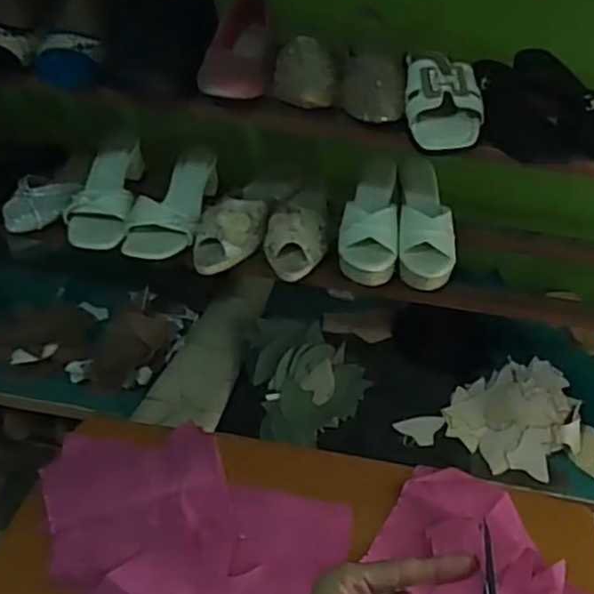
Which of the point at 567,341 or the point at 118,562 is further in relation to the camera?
the point at 567,341

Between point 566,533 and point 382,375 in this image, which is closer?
point 566,533

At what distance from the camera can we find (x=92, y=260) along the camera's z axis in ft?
4.879

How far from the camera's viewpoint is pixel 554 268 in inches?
53.33

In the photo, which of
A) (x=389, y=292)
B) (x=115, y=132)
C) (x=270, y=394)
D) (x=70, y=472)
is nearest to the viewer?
(x=70, y=472)

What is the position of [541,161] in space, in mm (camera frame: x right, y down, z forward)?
(282, -155, 788)

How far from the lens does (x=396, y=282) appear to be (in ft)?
3.243

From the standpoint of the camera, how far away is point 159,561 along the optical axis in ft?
2.687

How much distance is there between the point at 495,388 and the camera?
111.0 cm

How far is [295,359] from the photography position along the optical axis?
1131mm

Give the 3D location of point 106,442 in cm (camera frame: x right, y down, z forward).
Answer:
(-25.6, 19.8, 94.3)

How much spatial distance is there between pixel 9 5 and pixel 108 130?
0.318 metres

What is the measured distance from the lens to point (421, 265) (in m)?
0.960

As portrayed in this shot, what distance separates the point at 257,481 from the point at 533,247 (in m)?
0.589

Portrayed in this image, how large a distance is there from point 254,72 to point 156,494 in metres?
0.541

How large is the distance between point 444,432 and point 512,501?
0.209 m

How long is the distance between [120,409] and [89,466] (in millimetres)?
240

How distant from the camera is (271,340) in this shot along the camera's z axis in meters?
1.138

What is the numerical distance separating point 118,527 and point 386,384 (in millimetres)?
498

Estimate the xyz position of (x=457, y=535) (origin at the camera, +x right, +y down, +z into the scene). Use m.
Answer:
(0.195, 0.291, 0.793)

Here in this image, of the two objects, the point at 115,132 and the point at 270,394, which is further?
the point at 115,132

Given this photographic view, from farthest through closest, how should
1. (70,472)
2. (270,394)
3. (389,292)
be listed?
(270,394) > (389,292) > (70,472)

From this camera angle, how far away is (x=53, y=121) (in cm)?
135.7
